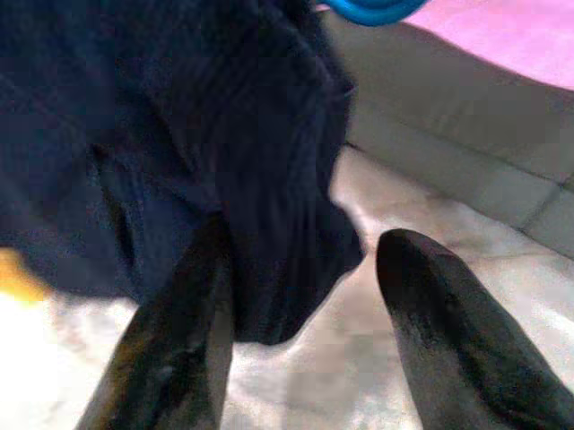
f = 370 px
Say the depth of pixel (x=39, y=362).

29.5 inches.

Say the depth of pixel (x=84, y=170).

4.0 inches.

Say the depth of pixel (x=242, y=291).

3.2 inches.

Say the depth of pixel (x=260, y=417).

25.4 inches.

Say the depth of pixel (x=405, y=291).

3.3 inches.

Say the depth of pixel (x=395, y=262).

3.5 inches.

